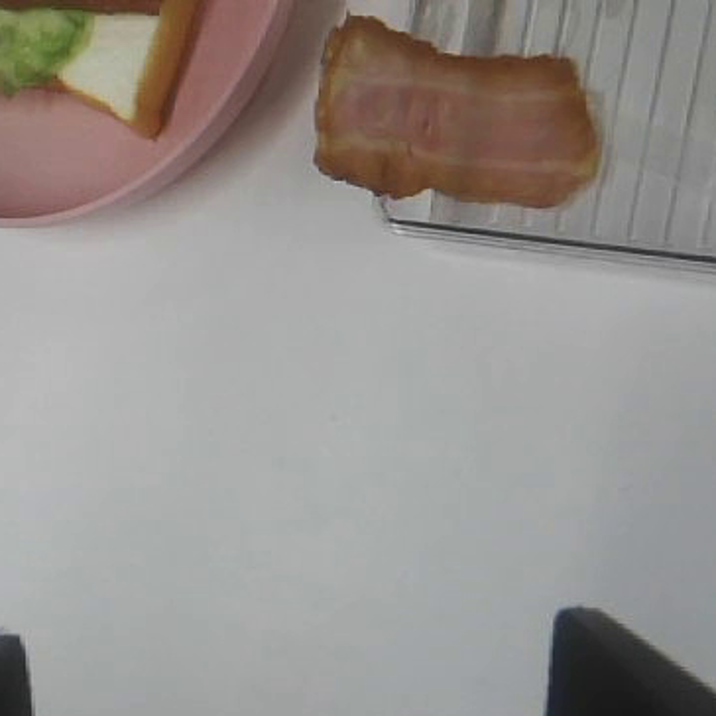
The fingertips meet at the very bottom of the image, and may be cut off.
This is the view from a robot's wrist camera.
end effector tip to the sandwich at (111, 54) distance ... 280 millimeters
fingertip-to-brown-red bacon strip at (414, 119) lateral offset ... 44 millimeters right
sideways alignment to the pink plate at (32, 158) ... 84 millimeters left
